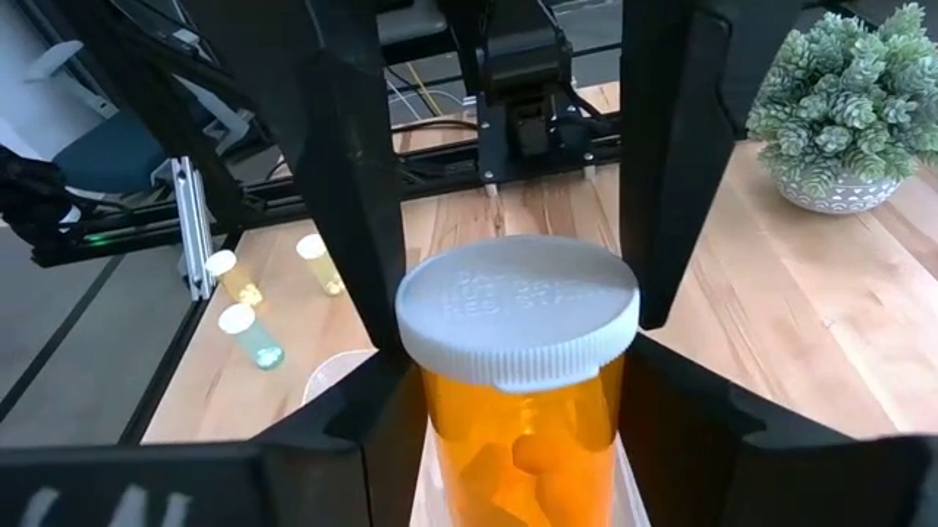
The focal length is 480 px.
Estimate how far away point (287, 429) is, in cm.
6.2
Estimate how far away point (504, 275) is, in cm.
9.2
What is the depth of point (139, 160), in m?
1.51
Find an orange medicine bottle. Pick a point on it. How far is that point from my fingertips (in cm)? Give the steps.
Where the fingertips would meet: at (525, 343), depth ~ 10.9 cm
Orange medicine bottle: at (519, 305), depth ~ 8.2 cm
Forward = object depth - fingertip depth = 8.2 - 10.9 = -2.7 cm
Right of the fingertips ~ -0.4 cm
Down from the fingertips ~ -1.1 cm
Distance = sqrt(forward**2 + right**2 + down**2) = sqrt((-2.7)**2 + (-0.4)**2 + (-1.1)**2) = 2.9 cm
